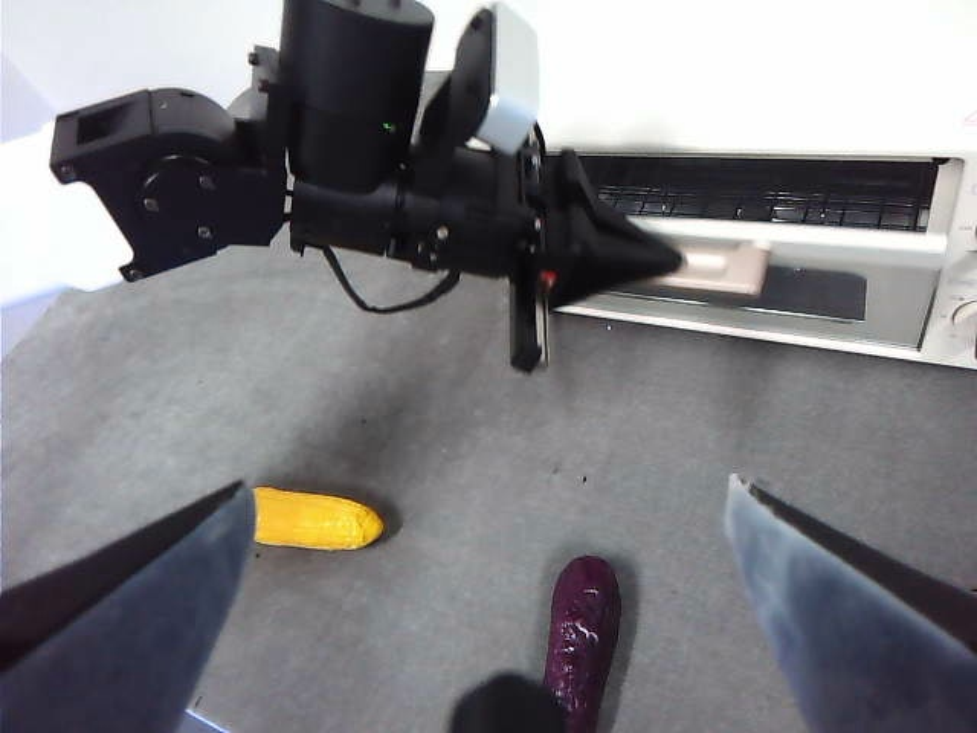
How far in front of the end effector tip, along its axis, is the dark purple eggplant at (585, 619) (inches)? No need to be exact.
about 9 in
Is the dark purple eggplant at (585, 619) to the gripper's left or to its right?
right
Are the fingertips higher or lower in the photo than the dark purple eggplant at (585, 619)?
higher
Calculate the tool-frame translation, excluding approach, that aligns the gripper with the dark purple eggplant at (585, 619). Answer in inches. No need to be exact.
right by 2 in / down by 9 in
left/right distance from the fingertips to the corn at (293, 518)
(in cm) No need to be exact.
left by 15 cm
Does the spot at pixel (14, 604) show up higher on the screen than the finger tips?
no
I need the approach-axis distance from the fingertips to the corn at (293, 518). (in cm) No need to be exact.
about 33 cm
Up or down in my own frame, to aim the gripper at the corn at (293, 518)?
down
